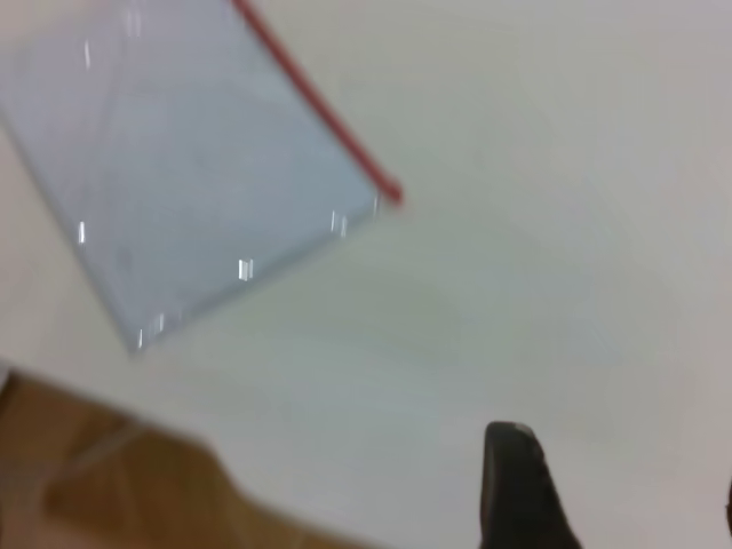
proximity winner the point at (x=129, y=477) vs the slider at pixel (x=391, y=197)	slider at pixel (x=391, y=197)
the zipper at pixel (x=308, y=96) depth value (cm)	59.6
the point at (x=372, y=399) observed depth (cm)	48.5
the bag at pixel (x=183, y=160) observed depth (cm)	56.4
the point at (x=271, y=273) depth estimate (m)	0.527
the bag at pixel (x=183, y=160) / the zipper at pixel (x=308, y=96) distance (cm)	12.0
